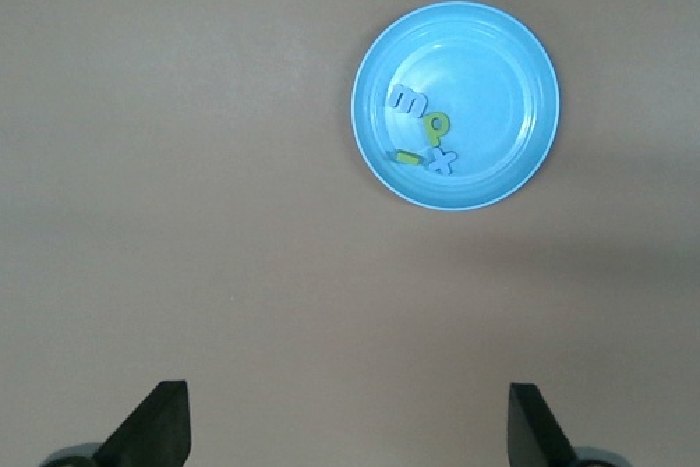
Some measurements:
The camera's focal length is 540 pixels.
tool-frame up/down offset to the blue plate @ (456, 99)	up by 14 cm
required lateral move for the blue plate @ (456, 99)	right
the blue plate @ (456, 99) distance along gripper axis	39 cm
